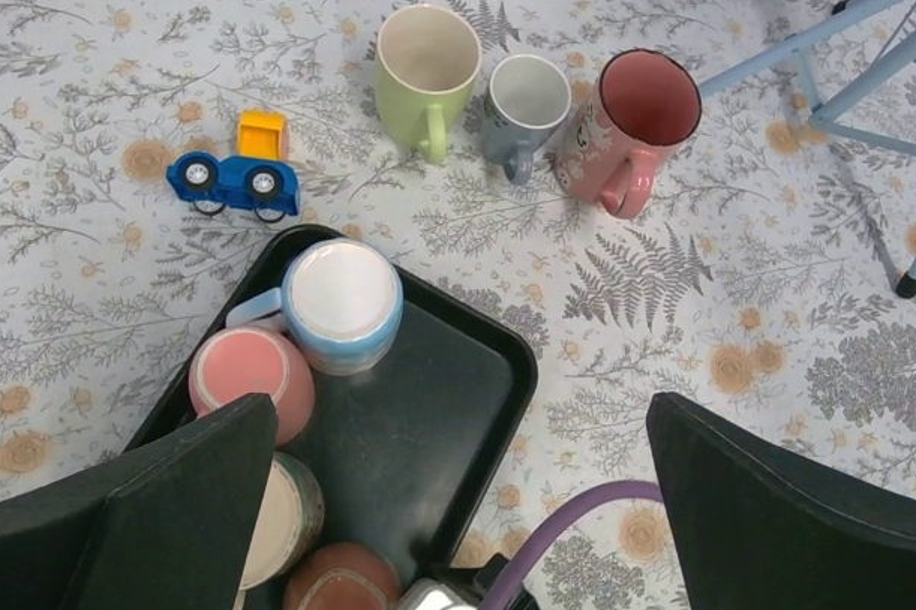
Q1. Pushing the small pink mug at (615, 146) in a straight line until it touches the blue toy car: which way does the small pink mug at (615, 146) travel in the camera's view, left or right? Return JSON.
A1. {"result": "left"}

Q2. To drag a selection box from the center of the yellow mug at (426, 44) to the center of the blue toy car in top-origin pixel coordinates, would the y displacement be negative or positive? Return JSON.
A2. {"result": "positive"}

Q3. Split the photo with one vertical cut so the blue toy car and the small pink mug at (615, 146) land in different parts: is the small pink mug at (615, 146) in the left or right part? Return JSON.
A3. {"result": "right"}

